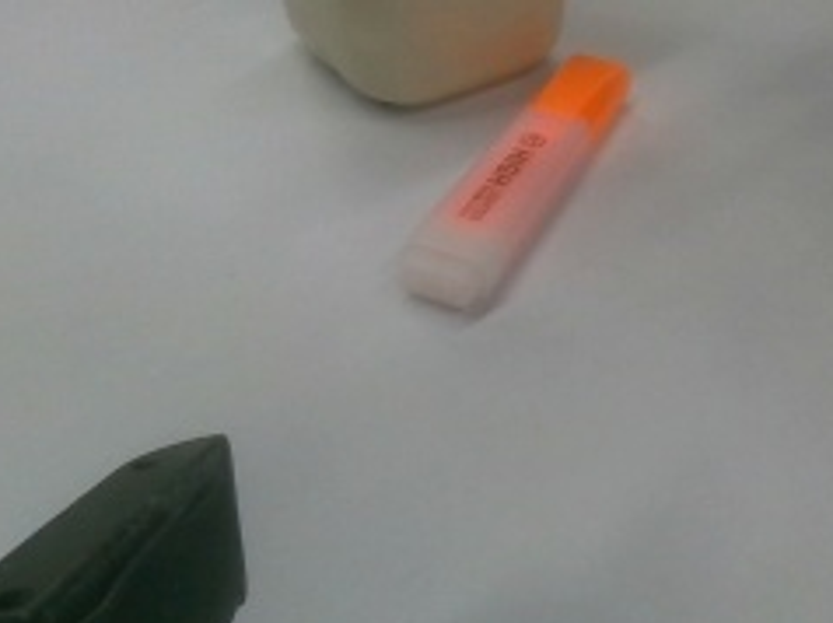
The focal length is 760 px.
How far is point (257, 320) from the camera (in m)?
0.19
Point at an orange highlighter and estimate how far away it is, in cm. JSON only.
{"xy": [477, 236], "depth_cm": 19.2}
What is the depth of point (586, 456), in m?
0.17
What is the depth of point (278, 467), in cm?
16.4
